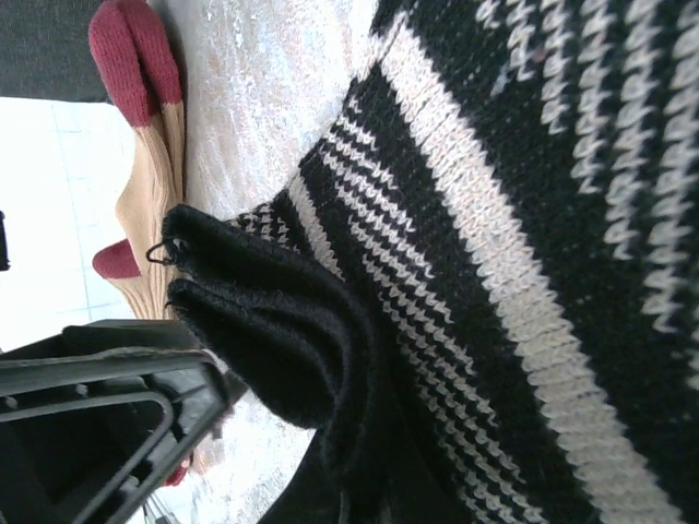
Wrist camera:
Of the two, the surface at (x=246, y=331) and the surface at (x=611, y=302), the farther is the surface at (x=246, y=331).
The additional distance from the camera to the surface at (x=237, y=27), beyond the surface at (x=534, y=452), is 6.9 centimetres.
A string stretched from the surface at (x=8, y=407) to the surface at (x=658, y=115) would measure 13.6 centimetres.
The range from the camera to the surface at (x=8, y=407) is 9.9 centimetres.
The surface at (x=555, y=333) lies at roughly 6.1 centimetres from the camera.
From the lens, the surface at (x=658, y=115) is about 4.8 centimetres away.
